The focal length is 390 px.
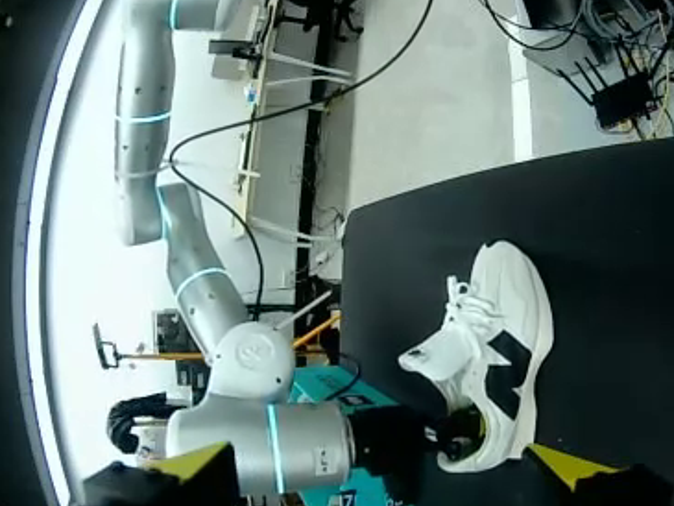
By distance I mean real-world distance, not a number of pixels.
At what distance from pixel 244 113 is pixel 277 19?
948 millimetres

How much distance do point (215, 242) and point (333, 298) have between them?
48.01 inches

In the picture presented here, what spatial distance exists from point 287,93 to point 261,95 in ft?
2.447

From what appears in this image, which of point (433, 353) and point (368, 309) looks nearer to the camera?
point (433, 353)

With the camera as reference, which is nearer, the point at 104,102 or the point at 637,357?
the point at 637,357

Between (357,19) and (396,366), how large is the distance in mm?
3341

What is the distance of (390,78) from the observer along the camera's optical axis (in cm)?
246.1

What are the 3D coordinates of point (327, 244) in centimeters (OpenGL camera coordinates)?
(-7.6, 7.1, -322.8)

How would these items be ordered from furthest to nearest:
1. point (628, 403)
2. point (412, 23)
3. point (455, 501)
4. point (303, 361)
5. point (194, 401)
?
point (303, 361) → point (194, 401) → point (412, 23) → point (455, 501) → point (628, 403)

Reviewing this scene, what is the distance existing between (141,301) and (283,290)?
1291 millimetres

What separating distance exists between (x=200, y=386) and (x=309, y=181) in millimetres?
2096

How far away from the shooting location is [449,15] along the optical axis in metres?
1.866

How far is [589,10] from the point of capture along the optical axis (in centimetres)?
75.3

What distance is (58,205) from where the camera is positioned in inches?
107.84

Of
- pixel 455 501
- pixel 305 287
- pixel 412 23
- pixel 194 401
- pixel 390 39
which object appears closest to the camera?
pixel 455 501

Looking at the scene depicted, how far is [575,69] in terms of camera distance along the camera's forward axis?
924 mm

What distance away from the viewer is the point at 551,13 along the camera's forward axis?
0.852 m

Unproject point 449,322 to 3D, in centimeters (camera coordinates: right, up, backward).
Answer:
(13.5, -8.2, -44.7)

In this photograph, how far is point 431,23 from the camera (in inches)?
80.00

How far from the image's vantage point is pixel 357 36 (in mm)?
3036

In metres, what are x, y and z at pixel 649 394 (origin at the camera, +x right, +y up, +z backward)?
(0.307, -0.129, -0.273)

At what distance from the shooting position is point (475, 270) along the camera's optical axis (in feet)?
1.550

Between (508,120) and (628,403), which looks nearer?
(628,403)
